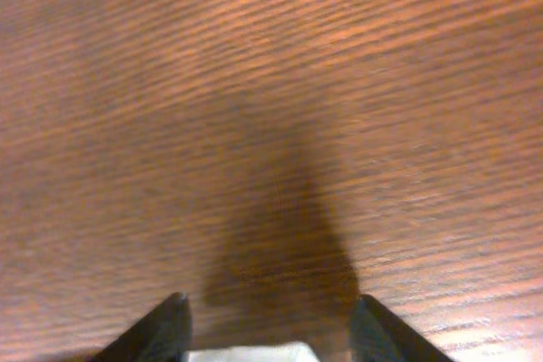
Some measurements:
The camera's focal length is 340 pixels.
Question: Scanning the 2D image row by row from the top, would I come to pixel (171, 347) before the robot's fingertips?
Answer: no

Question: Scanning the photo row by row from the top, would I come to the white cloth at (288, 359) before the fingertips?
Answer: no

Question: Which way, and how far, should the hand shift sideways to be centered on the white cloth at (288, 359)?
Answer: 0.2 in right

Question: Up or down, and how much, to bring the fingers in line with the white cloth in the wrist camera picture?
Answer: 0.7 in down

